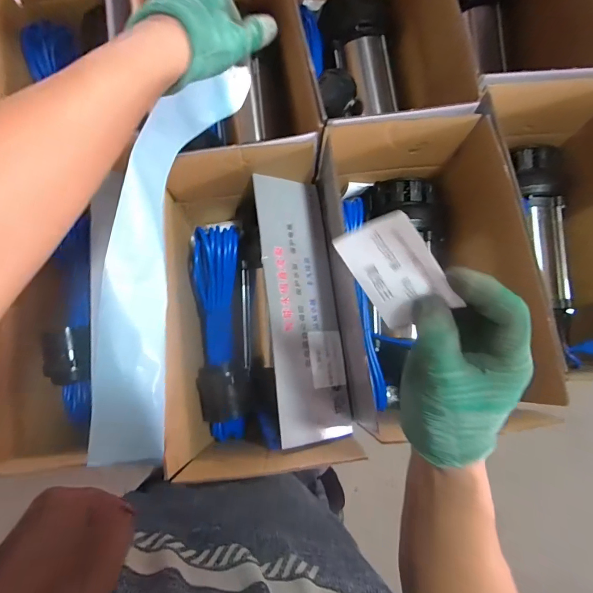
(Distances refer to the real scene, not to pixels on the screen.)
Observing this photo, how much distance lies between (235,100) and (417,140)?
0.278 meters

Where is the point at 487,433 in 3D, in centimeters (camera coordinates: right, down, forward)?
(13.1, 9.4, 24.5)

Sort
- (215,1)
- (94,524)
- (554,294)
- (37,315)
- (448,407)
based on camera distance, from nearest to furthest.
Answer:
(94,524) < (448,407) < (215,1) < (37,315) < (554,294)

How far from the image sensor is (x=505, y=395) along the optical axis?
24.0 centimetres

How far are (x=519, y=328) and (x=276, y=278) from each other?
0.331 metres

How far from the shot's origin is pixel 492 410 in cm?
24.1

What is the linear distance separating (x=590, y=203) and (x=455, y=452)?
25.28 inches

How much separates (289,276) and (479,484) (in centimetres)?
33.6

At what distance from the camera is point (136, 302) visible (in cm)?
36.6

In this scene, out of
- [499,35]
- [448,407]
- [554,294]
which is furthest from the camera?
[499,35]

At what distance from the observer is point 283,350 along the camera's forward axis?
478 millimetres

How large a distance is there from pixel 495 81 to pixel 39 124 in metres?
0.561

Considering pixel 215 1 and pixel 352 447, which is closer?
pixel 215 1

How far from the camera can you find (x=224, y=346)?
0.599 meters

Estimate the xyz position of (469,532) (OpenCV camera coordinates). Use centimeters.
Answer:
(14.0, 19.2, 29.0)

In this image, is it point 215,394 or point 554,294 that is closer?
point 215,394

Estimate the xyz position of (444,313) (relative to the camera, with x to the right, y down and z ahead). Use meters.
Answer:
(0.098, 0.011, 0.235)

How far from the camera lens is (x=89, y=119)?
24.1 cm

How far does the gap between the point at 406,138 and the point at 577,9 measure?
0.402m

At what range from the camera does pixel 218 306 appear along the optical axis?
0.587 metres

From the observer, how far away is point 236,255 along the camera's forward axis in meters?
0.577

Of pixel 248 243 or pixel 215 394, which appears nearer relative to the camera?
pixel 215 394

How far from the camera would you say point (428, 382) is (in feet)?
0.798
